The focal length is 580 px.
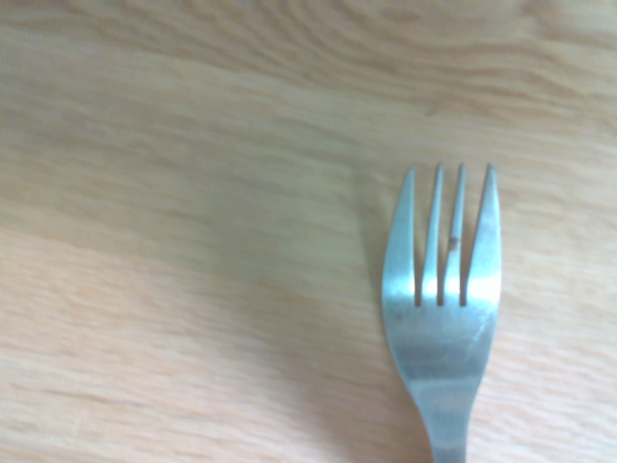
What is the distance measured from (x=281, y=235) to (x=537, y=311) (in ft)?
0.219

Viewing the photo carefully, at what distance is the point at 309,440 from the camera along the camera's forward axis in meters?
0.148

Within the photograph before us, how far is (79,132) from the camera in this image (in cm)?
14.9

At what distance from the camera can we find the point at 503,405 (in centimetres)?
14.7

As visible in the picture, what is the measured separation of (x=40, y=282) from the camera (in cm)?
15.0

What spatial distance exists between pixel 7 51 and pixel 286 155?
0.076 metres

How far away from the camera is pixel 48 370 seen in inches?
5.89

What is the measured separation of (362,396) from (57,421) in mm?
77

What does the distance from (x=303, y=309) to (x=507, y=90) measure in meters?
0.075

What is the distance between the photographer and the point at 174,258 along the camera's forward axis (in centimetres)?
14.9

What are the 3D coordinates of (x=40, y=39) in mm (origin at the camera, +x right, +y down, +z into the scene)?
(-68, -47, 149)

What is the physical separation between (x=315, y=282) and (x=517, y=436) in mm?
63

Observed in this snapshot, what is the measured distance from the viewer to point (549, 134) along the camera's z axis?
0.147 meters

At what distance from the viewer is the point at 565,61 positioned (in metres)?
0.147

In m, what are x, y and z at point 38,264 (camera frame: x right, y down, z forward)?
(-0.069, 0.010, 0.150)

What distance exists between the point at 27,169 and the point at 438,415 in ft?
0.390

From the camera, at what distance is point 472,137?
5.80 inches

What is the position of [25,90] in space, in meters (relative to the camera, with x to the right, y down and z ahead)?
(-0.072, -0.034, 0.149)
